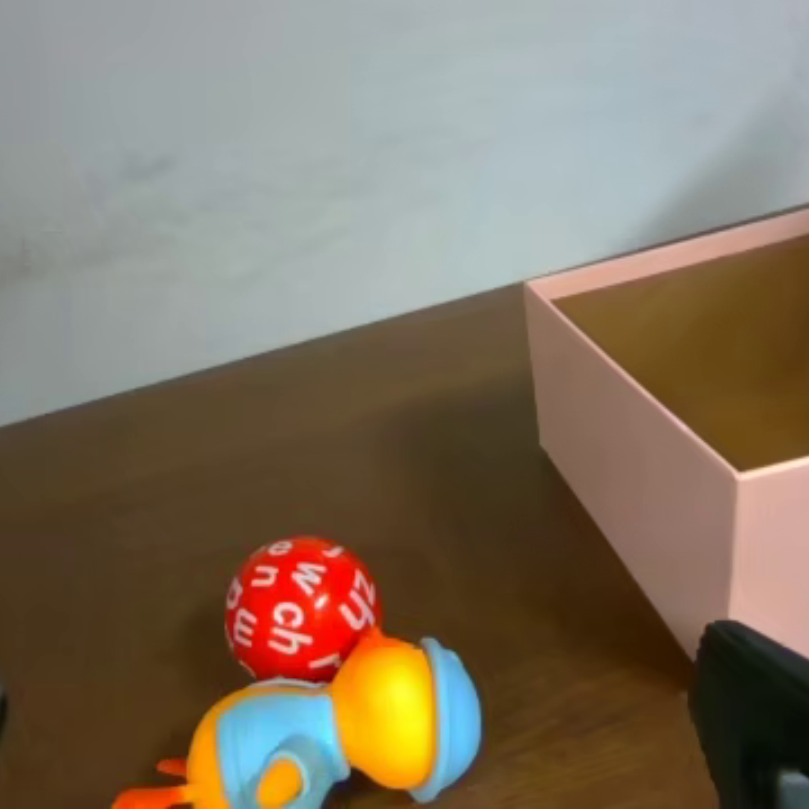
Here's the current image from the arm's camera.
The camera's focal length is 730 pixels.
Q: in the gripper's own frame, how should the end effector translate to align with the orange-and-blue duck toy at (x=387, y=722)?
0.5in right; 5.2in down

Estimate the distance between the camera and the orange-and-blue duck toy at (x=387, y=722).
9.6in

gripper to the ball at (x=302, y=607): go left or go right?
left

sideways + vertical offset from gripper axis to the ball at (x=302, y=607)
0.8in left; 4.9in down

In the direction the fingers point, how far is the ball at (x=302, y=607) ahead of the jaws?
6.0in

